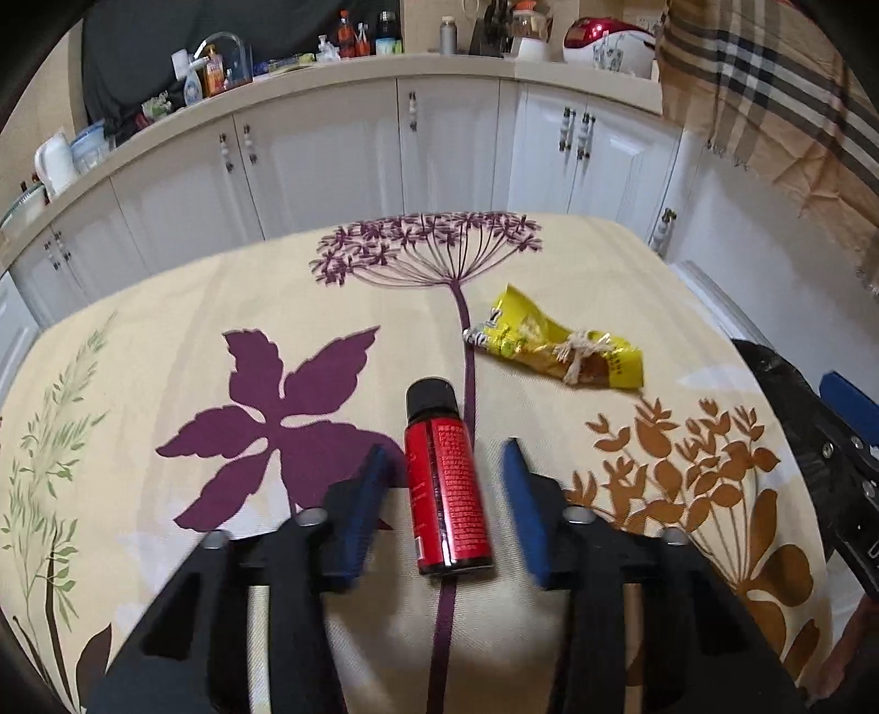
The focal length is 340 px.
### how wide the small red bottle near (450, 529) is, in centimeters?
2.1cm

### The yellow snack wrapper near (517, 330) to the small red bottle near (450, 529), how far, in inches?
3.7in

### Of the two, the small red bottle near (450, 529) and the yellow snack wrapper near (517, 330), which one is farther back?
the yellow snack wrapper

